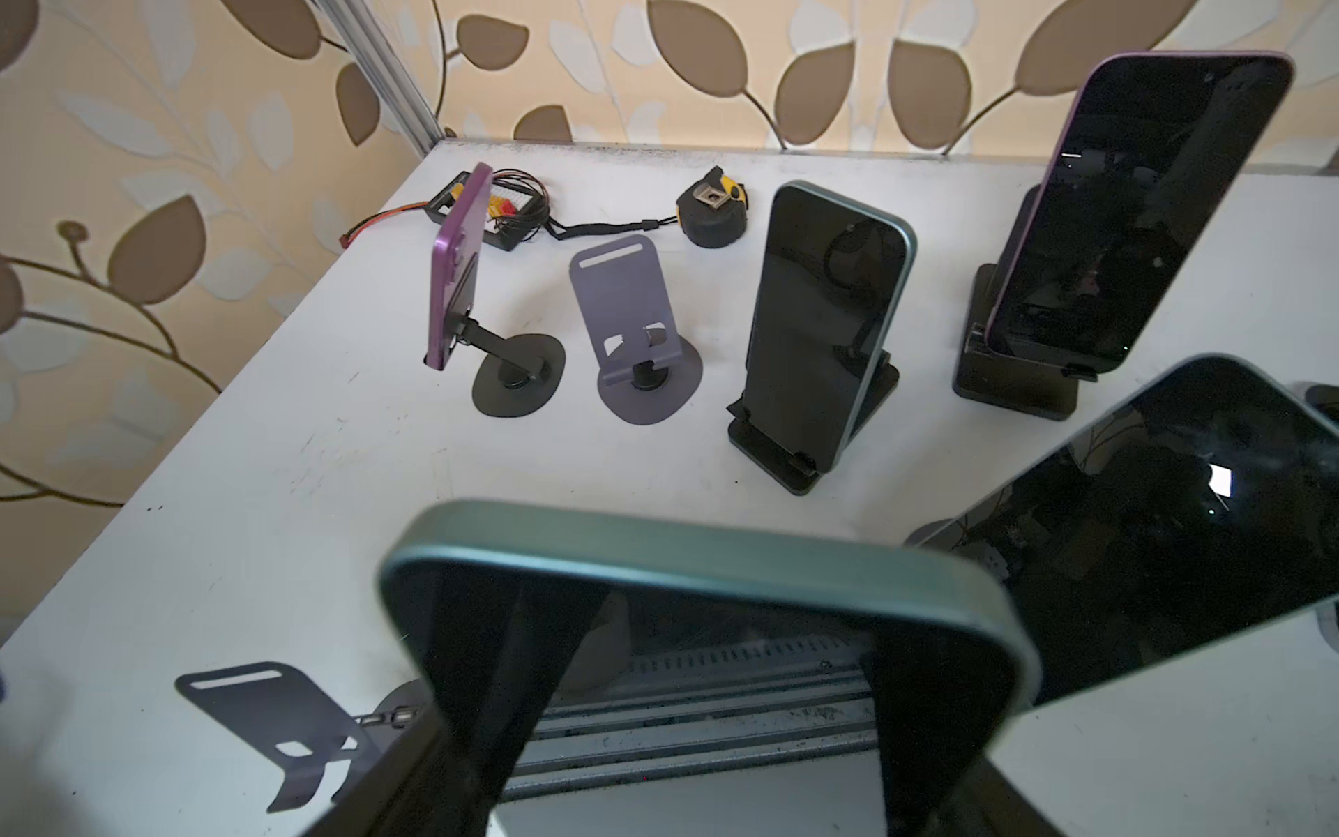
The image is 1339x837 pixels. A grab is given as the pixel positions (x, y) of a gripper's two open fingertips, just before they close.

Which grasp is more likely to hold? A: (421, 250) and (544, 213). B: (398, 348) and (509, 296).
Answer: A

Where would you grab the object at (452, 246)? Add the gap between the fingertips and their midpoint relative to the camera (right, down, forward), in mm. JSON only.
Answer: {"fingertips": [[402, 256], [522, 253]], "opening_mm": 87, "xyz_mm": [-138, -86, 287]}

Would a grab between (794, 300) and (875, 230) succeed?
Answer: Yes

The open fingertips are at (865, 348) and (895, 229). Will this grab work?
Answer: Yes

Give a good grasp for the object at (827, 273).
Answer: [[757, 233], [914, 310]]

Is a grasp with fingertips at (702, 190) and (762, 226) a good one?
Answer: Yes

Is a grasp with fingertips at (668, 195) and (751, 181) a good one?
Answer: No

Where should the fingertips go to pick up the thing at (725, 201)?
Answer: [[671, 229], [758, 210]]

